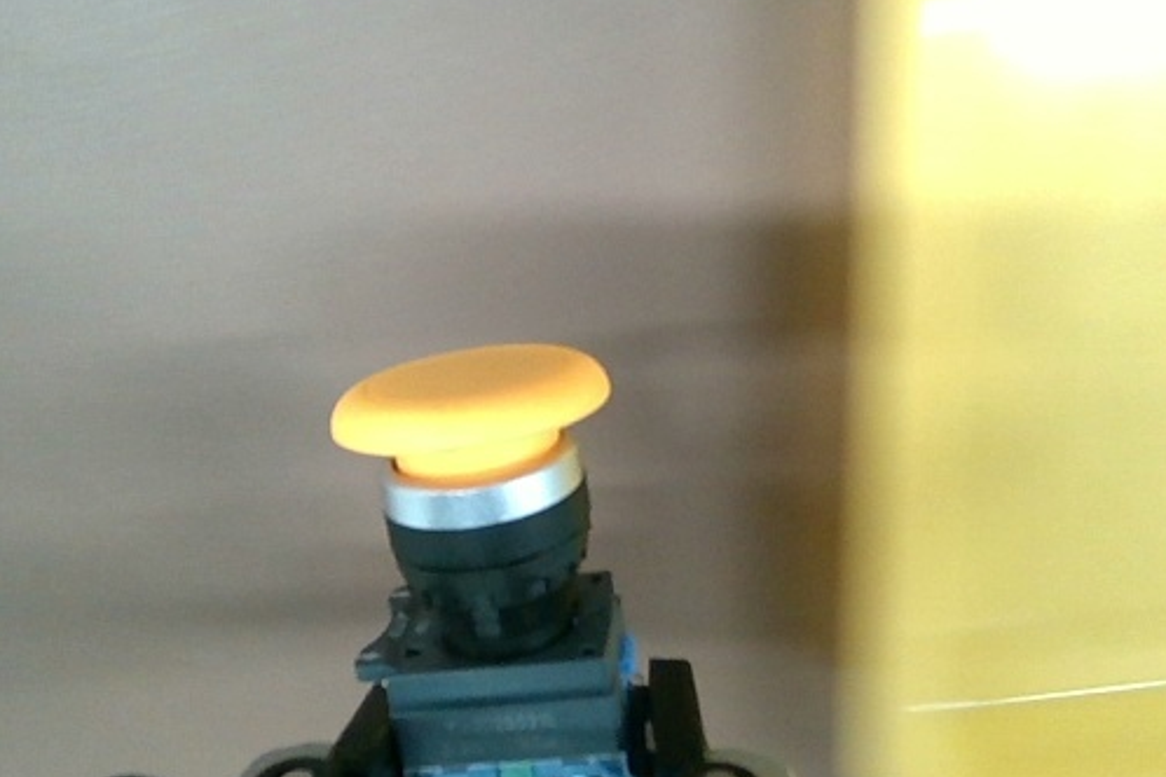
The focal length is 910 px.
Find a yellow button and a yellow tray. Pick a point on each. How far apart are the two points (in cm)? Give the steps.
Yellow button: pixel (474, 415), depth ~ 12.4 cm
Yellow tray: pixel (1099, 438), depth ~ 23.6 cm
Offset across the image ~ 14.8 cm
Depth offset = 23.6 - 12.4 = 11.2 cm
Total distance = sqrt(offset across the image**2 + depth offset**2) = sqrt(14.8**2 + 11.2**2) = 18.6 cm
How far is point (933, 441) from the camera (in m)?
0.230
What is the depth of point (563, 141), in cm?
20.6
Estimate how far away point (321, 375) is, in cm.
21.5
